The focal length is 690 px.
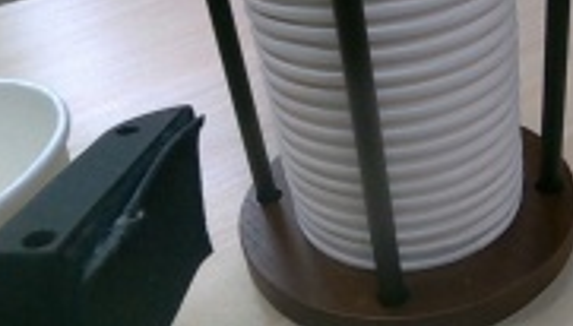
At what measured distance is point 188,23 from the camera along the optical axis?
1.332 feet

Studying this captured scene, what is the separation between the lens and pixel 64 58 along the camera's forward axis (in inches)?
15.33

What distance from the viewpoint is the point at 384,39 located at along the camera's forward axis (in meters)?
0.15

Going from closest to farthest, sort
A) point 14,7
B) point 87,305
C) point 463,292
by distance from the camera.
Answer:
point 87,305, point 463,292, point 14,7

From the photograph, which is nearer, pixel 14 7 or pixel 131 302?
pixel 131 302

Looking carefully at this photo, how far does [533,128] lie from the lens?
0.26m

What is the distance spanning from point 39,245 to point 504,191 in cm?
14.9

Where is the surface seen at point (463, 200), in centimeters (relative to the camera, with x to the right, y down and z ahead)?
(4.8, 1.0, 18.1)

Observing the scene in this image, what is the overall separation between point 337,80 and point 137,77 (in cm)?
21.1

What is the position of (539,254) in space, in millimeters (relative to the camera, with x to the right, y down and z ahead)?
(70, 26, 186)

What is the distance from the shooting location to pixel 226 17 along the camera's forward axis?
0.648ft

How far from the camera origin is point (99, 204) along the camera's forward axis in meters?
0.07

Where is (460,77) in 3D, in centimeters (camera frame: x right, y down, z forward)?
(4.2, -2.1, 16.2)

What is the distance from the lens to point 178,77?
34.7 cm

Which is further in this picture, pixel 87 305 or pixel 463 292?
pixel 463 292

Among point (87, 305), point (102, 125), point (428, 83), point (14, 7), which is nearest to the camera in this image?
point (87, 305)

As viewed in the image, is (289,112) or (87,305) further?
(289,112)

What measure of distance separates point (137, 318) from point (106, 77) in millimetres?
300

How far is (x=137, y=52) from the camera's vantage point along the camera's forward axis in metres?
0.38

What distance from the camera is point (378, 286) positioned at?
7.16 inches

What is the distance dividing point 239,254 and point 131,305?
0.506 feet

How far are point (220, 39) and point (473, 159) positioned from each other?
0.08 metres

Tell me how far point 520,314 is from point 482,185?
0.04m
